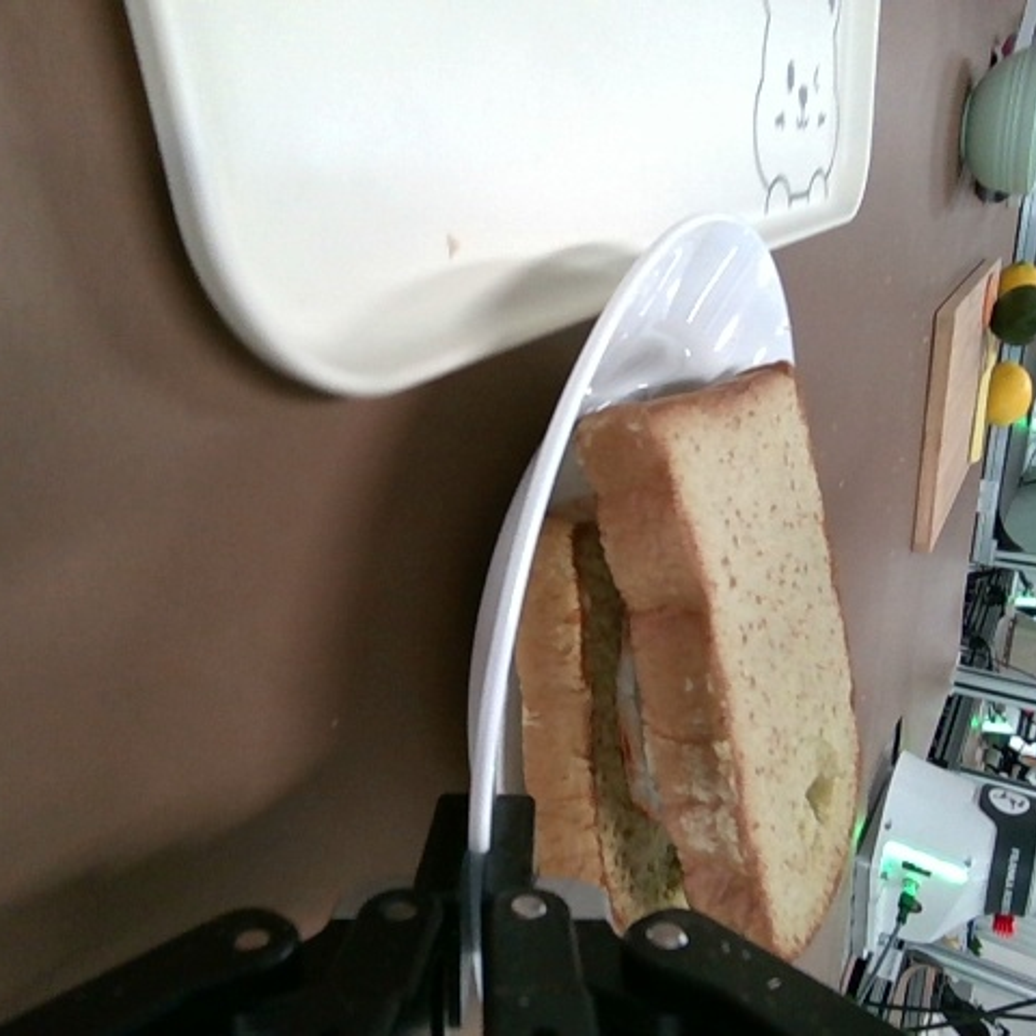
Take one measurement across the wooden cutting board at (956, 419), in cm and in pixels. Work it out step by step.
True span ≈ 24.9 cm
Edge pixels: (946, 519), (972, 272)
Span in pixels = √((972 - 946)² + (519 - 272)²) = 248 px
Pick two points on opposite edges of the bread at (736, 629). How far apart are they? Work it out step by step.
True span ≈ 13.6 cm
Edge pixels: (682, 395), (808, 942)
Span in pixels = √((808 - 682)² + (942 - 395)²) = 561 px
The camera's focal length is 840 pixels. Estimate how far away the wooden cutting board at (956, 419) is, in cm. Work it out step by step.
Distance from the camera = focal length × true span / span in pixels = 840 × 24.9 / 248 = 84.3 cm
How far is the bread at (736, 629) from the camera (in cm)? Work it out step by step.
Distance from the camera = focal length × true span / span in pixels = 840 × 13.6 / 561 = 20.4 cm
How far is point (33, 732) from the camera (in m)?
0.116
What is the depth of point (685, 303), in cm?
21.7
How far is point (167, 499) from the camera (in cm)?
12.8
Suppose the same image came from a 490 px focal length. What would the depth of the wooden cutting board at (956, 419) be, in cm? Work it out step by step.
Distance from the camera = focal length × true span / span in pixels = 490 × 24.9 / 248 = 49.2 cm
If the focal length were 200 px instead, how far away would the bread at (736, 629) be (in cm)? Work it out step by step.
Distance from the camera = focal length × true span / span in pixels = 200 × 13.6 / 561 = 4.8 cm
